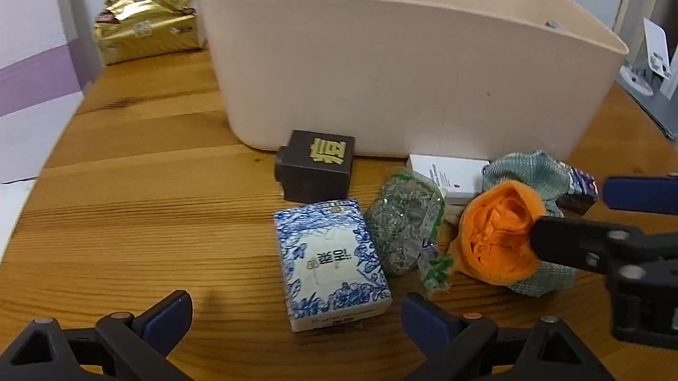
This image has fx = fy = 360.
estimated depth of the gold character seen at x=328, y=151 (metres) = 0.201
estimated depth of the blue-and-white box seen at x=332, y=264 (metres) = 0.165
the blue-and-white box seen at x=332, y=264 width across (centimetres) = 4.7
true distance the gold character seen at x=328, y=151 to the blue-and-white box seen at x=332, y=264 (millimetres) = 69
